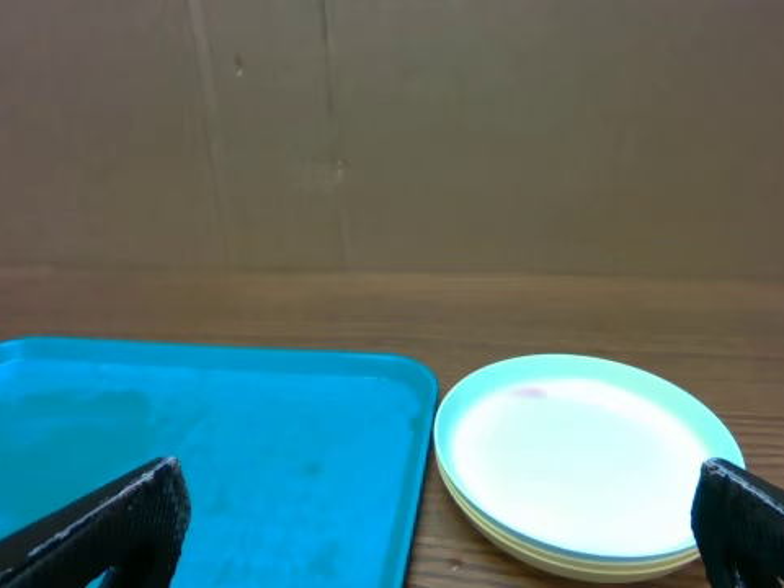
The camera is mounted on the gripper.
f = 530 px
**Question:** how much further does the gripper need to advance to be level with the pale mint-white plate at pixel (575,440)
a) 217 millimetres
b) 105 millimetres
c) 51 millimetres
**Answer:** a)

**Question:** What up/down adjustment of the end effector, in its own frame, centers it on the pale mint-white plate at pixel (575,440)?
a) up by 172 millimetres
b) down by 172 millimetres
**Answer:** b)

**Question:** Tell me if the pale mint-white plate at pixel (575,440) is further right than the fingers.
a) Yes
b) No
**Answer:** a)

